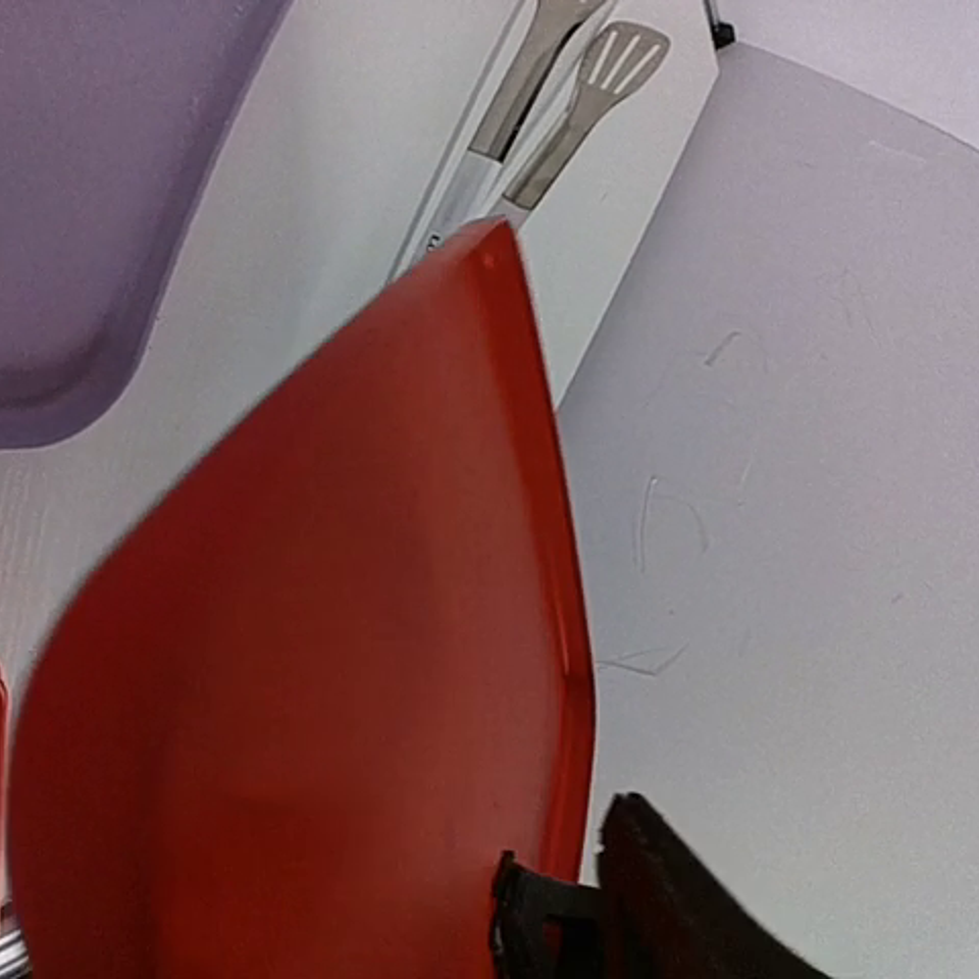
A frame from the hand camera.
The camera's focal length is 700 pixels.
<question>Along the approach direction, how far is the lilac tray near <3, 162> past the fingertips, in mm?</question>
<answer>101 millimetres</answer>
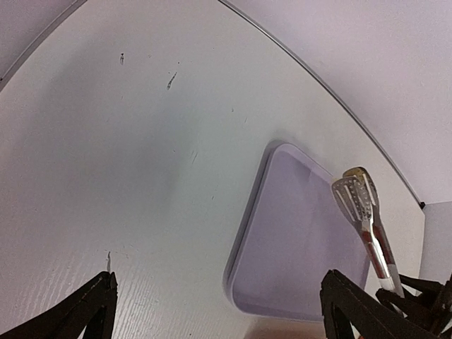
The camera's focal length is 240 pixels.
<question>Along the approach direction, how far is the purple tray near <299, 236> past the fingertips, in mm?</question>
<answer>172 millimetres</answer>
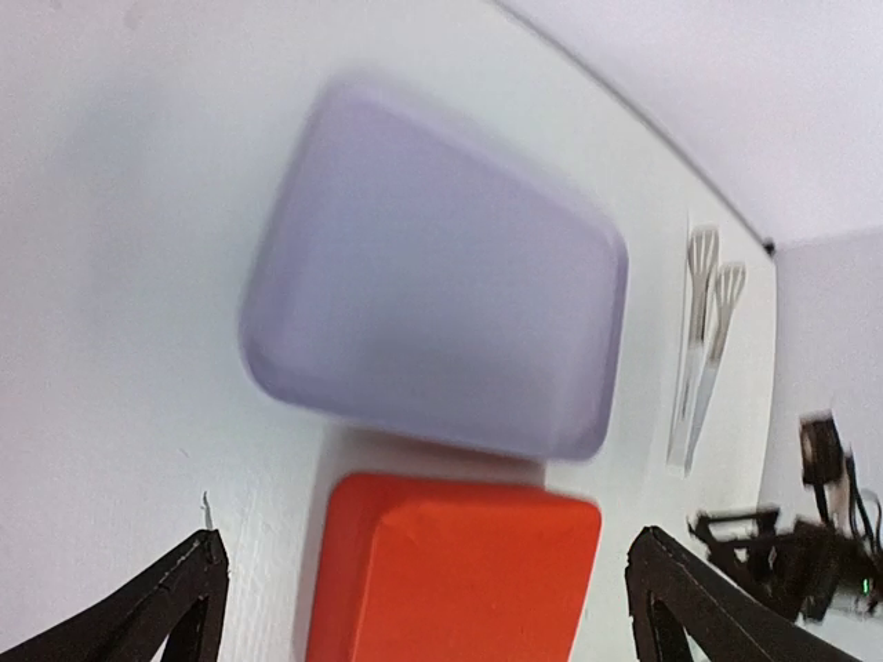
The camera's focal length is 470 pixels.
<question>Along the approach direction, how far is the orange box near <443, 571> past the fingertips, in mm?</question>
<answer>91 millimetres</answer>
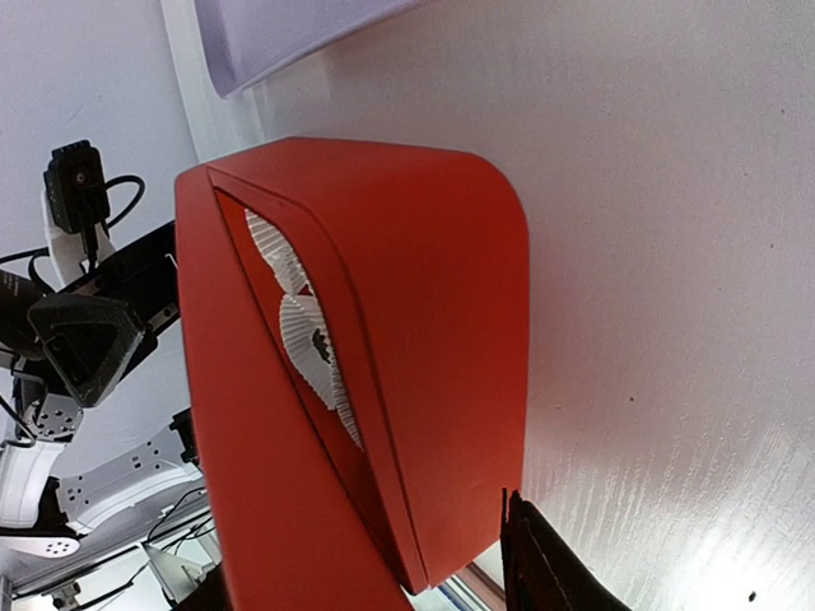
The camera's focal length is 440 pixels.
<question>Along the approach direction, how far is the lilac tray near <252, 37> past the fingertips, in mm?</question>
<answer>196 millimetres</answer>
